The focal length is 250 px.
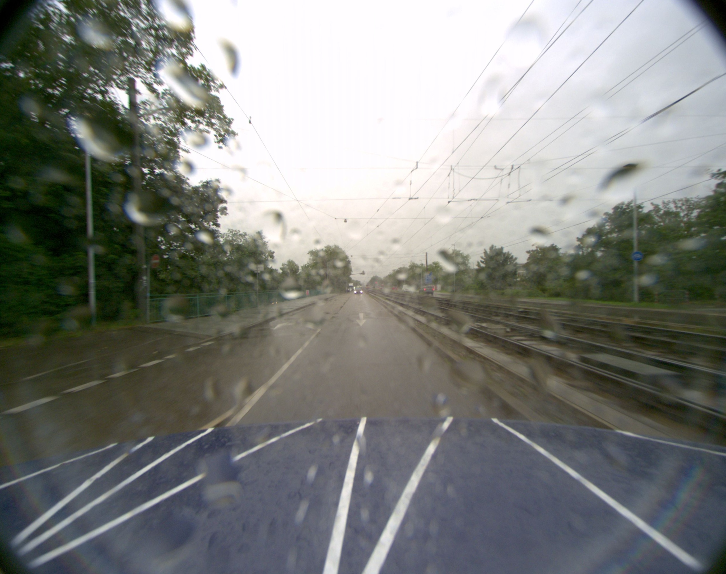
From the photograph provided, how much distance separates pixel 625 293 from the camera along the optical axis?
22211 mm

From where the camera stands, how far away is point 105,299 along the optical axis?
11445mm

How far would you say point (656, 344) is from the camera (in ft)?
21.9

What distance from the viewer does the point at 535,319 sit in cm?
1138

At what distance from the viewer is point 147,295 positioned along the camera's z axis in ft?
41.7

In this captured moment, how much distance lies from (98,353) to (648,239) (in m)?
37.7

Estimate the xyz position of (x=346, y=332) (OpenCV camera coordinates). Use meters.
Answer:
(-0.66, 1.57, 9.33)

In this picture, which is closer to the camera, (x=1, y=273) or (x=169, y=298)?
(x=1, y=273)

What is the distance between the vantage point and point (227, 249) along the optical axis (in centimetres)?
2176

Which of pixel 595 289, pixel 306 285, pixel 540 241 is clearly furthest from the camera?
pixel 306 285

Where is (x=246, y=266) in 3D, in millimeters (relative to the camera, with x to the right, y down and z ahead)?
(-9273, -1825, 19989)

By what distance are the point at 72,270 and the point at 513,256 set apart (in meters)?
37.8

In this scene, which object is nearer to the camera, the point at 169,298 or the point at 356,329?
the point at 356,329

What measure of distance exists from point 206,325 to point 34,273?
5484mm

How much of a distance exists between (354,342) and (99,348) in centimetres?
801

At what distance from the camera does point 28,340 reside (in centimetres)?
855

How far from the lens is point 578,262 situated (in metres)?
25.6

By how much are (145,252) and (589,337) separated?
18.2 meters

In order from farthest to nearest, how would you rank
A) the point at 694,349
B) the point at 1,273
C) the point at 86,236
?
the point at 86,236
the point at 1,273
the point at 694,349

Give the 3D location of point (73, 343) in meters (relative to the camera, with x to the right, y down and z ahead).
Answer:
(-9.87, 1.82, 8.65)

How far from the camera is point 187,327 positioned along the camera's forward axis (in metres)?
11.3

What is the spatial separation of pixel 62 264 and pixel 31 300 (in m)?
2.36

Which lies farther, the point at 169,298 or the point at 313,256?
the point at 313,256
